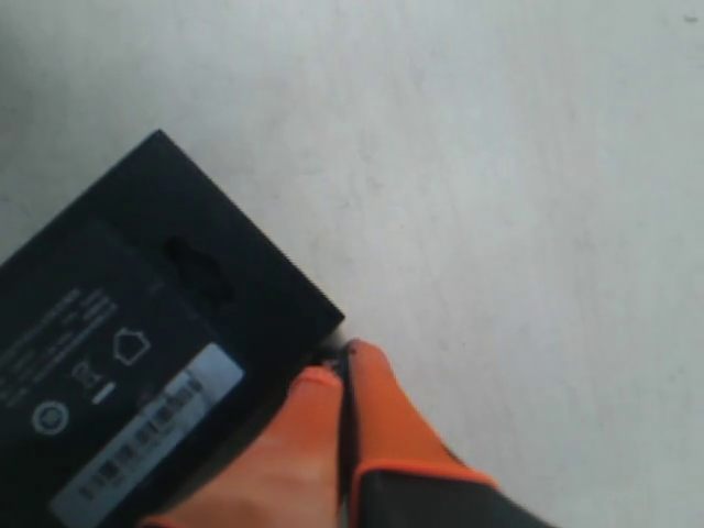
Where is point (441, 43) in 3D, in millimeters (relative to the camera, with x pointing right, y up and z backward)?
(22, 49, -134)

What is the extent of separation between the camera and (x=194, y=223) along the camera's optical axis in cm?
10.0

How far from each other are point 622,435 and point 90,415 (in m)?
0.12

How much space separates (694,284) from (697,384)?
0.081ft

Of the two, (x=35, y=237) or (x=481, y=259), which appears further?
(x=481, y=259)

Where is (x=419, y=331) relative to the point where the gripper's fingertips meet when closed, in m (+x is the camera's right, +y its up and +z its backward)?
(0.017, 0.011, -0.007)

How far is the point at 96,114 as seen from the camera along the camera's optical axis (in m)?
0.12

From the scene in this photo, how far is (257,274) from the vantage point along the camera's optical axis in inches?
3.99

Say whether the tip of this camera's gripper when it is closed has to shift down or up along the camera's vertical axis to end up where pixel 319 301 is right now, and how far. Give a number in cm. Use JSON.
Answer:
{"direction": "up", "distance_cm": 2.1}

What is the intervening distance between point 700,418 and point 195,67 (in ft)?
0.48

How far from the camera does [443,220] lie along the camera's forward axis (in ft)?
0.43

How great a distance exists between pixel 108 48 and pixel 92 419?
0.264 ft

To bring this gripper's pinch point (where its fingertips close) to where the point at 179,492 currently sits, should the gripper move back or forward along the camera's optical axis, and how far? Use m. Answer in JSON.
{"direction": "back", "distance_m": 0.020}

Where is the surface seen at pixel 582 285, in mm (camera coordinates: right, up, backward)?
(57, -10, -133)

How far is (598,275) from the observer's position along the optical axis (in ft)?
0.44

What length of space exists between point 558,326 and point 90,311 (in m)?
0.10

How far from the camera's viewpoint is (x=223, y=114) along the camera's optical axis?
12.6cm

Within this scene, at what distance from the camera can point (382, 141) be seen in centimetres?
13.0

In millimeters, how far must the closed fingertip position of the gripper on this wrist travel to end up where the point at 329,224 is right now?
37

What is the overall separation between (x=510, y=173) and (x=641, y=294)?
44 millimetres

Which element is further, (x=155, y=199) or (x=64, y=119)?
(x=64, y=119)

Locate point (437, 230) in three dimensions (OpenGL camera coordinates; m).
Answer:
(0.021, 0.003, -0.130)

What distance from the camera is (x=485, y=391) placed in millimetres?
128

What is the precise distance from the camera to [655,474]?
0.13 metres
